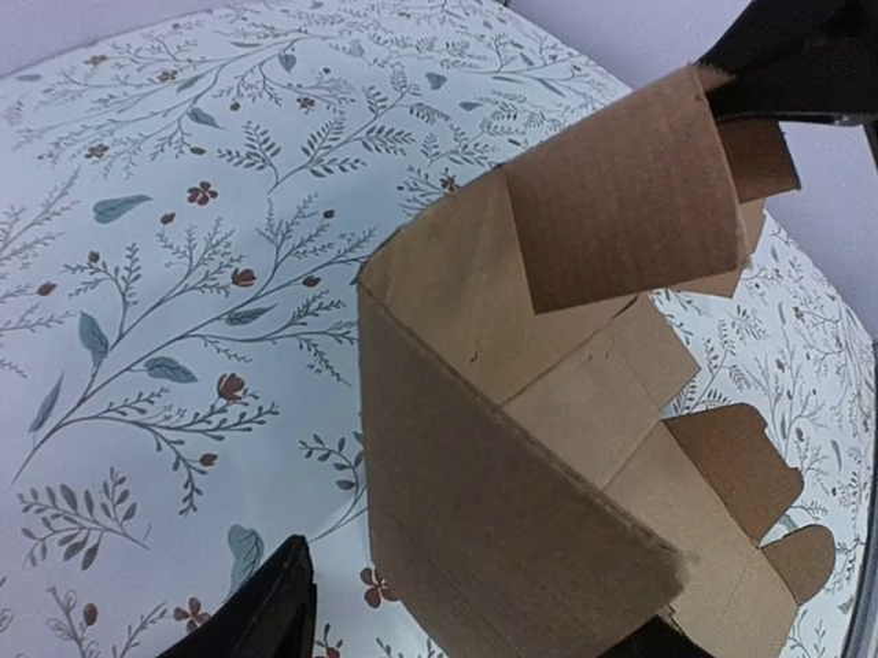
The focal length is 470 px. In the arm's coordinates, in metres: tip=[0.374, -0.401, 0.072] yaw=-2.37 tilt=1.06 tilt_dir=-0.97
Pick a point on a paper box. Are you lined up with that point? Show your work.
Paper box: pixel (546, 517)
Going straight down, the gripper lands at: (436, 563)
Gap right in the image ≈ 0.001 m
Gap up in the image ≈ 0.002 m
Image right, in the arm's axes = (cos(yaw), sin(yaw)) = (cos(-2.37), sin(-2.37)) = (-0.717, -0.697)
Image up, in the arm's axes = (-sin(yaw), cos(yaw)) = (0.697, -0.717)
Move = gap right × image right + gap up × image up = 0.001 × (-0.717, -0.697) + 0.002 × (0.697, -0.717) = (0.001, -0.002) m
New position = tip + move = (0.374, -0.401) + (0.001, -0.002) = (0.375, -0.403) m
Length of the move = √(0.001² + (-0.002)²) = 0.002 m
Lined up (within 0.02 m)? 0.002 < 0.02, so yes
